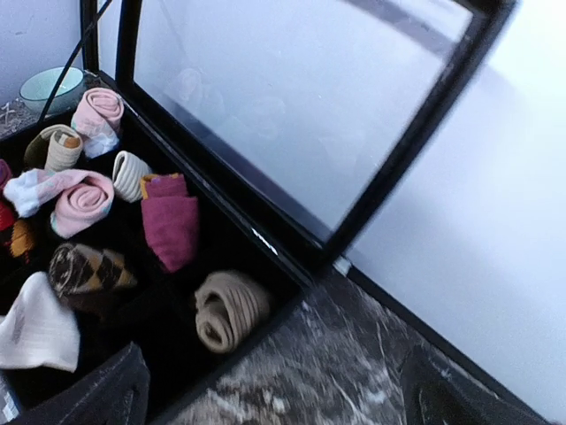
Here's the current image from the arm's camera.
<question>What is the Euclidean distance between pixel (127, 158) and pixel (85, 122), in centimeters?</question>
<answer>9.0 cm.</answer>
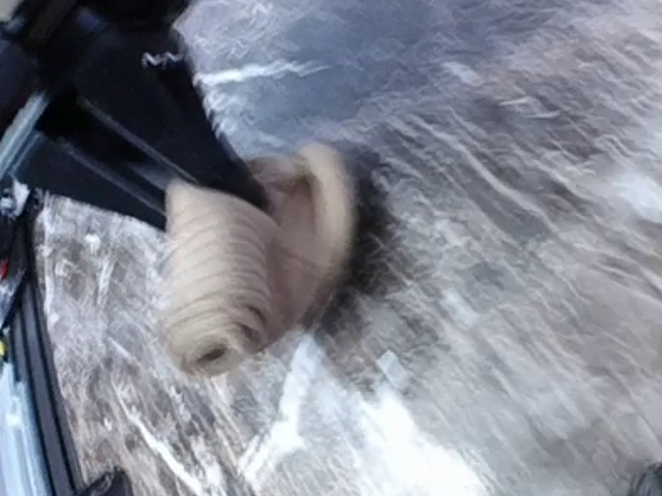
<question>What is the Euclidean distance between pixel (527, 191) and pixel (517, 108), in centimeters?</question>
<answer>2.5 cm.</answer>
